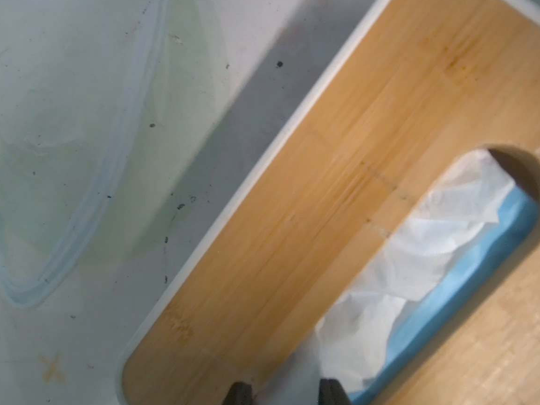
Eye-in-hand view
Vertical direction in the photo, the blue wrapper at 478,256 to the wooden lid at 429,76: up.
On the horizontal axis of the image, the white tissue paper at 406,256 is positioned relative to the gripper on the right.
The gripper lines up with the blue wrapper at 478,256 by moving to the right.
From the jaws, the wooden lid at 429,76 is off to the right as seen in the photo.
